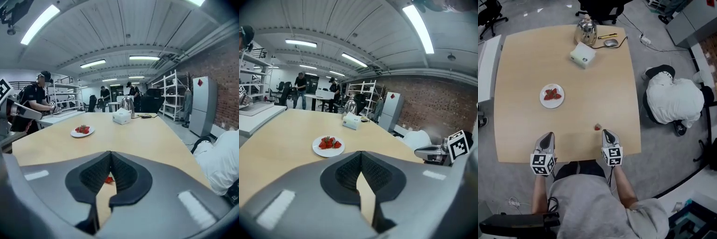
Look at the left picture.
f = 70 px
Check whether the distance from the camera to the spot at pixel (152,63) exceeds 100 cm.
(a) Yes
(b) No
a
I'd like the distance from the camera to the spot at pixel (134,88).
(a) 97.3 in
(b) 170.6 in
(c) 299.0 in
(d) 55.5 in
a
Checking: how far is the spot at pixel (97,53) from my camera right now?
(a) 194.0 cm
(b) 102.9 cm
a
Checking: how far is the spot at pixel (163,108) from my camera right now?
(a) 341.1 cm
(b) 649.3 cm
a
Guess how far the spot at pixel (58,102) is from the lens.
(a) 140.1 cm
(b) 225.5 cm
b
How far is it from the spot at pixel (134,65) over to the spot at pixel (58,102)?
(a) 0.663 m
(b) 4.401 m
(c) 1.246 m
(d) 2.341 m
b
